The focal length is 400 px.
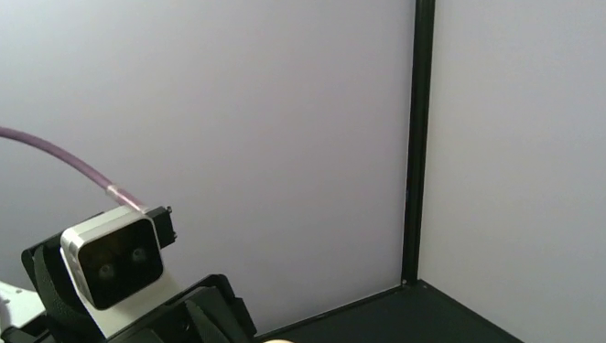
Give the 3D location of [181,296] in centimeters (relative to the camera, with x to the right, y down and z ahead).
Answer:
(-7.0, 7.2, 22.1)

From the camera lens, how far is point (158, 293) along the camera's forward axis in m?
0.21

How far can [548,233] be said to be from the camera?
0.69m

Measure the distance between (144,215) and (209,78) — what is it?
1.684 ft

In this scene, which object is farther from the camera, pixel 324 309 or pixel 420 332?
pixel 324 309

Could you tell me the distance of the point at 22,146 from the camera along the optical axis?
1.887 feet

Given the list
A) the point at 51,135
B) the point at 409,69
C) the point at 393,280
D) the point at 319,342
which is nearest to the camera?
the point at 51,135

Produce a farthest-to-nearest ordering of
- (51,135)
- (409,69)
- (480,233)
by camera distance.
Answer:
1. (409,69)
2. (480,233)
3. (51,135)

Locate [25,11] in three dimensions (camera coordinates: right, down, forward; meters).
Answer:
(-0.392, -0.226, 0.536)

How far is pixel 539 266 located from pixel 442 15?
1.671 ft

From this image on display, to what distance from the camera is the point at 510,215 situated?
2.459 ft

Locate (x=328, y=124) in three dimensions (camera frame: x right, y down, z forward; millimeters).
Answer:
(50, -94, 818)

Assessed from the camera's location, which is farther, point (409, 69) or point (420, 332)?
point (409, 69)

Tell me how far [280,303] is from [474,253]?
0.42 meters

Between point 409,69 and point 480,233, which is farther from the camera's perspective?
point 409,69

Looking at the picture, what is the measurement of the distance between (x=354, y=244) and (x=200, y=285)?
0.72m

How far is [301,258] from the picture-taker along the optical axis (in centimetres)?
85.9

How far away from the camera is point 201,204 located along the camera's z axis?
2.372 feet

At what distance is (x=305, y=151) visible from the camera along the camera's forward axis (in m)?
0.81

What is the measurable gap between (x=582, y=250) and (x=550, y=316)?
0.15 m

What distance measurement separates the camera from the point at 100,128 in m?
0.61

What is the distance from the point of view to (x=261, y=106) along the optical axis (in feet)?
2.42

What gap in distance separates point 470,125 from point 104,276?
75.5cm
